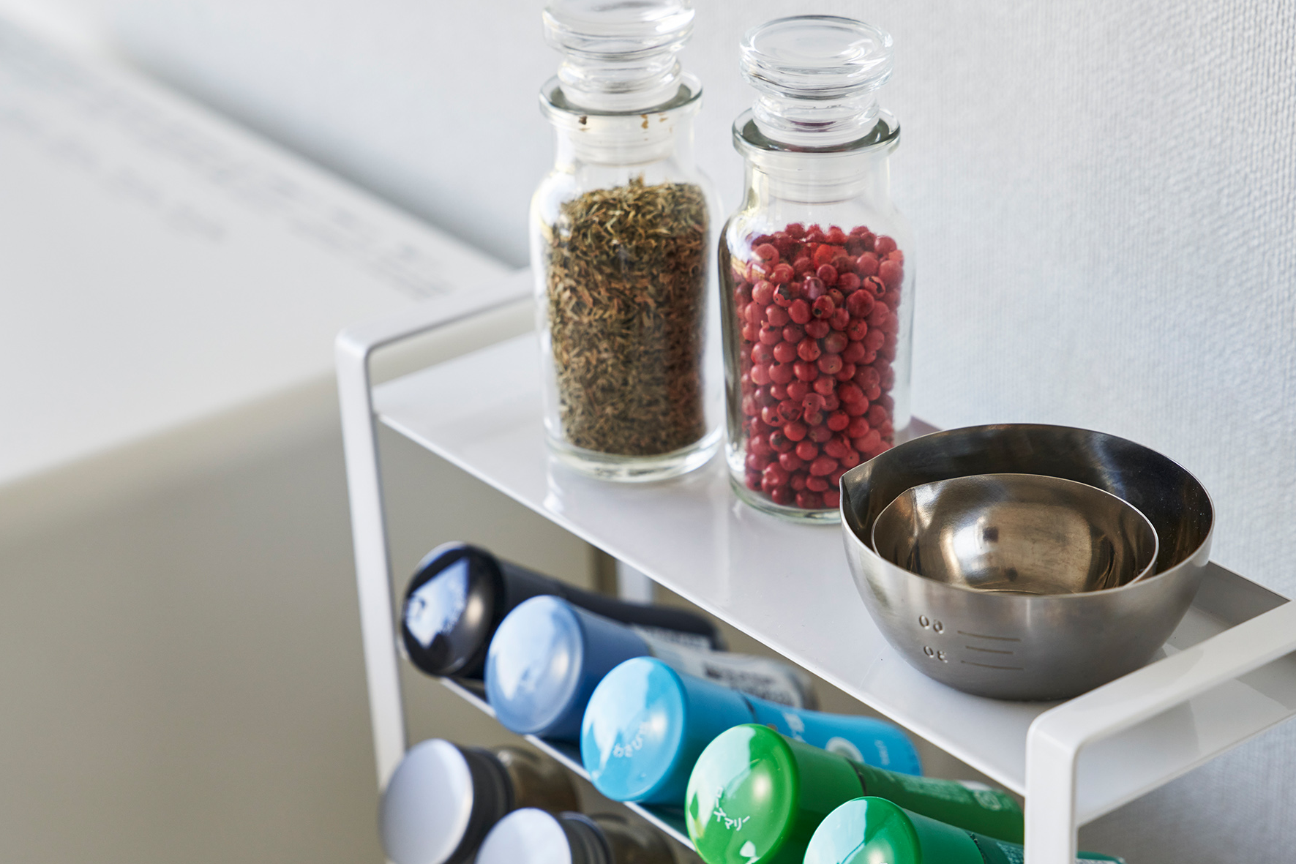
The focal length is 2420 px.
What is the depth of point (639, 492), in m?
0.580
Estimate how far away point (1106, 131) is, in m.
0.582
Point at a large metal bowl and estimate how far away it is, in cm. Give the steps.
Position in the image: (1028, 620)
Opposite edges: (852, 564), (1207, 560)
Apparent span = sqrt((1207 - 852)^2 + (564 - 560)^2) = 355 px
Real span: about 7.1 cm
Depth = focal length * real span / apparent span = 2420 * 7.1 / 355 = 48.4 cm
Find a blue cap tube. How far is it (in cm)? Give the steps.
Position in the image: (694, 715)
Opposite edges: (582, 729), (905, 736)
Apparent span = sqrt((905 - 582)^2 + (736 - 729)^2) = 323 px
Real span: about 7.6 cm
Depth = focal length * real span / apparent span = 2420 * 7.6 / 323 = 56.9 cm
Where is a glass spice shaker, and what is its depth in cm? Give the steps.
Position in the image: (814, 269)
Opposite edges: (807, 518), (821, 16)
Apparent span = sqrt((821 - 807)^2 + (518 - 16)^2) = 502 px
Real span: about 11.0 cm
Depth = focal length * real span / apparent span = 2420 * 11.0 / 502 = 53.0 cm
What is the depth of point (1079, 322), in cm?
61.0
